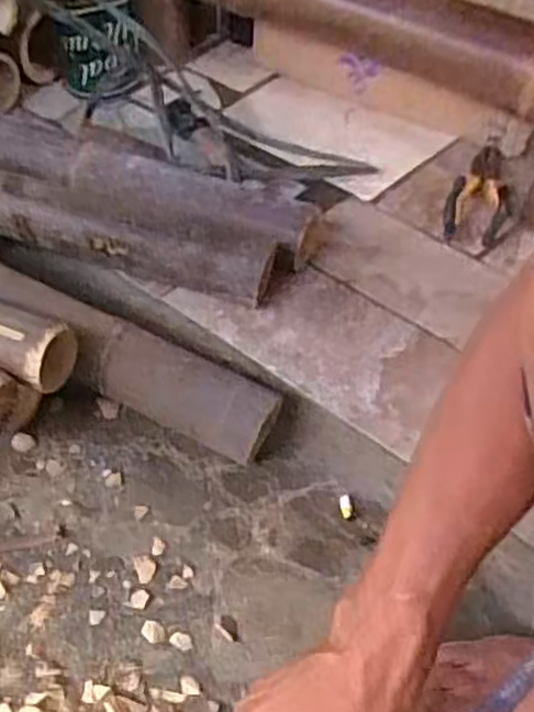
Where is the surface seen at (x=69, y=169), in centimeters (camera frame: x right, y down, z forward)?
(-20.0, -18.0, 76.2)

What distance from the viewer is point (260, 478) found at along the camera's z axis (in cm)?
65.1

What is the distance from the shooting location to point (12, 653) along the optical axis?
0.52 m

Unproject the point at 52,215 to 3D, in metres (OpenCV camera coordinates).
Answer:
(-0.202, -0.126, 0.701)

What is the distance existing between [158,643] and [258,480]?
0.559 ft

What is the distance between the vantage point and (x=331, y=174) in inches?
33.28

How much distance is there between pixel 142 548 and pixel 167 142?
1.530 ft

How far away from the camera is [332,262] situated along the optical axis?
0.77m

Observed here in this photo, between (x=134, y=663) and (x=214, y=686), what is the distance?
0.06 metres

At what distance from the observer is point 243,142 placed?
0.88 m

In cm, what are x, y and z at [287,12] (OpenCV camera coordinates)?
(1.0, -33.5, 84.1)

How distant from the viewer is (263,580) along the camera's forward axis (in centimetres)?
58.2

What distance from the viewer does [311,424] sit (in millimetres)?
667

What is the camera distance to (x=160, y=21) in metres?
1.01

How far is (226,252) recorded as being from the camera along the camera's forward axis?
68.7cm
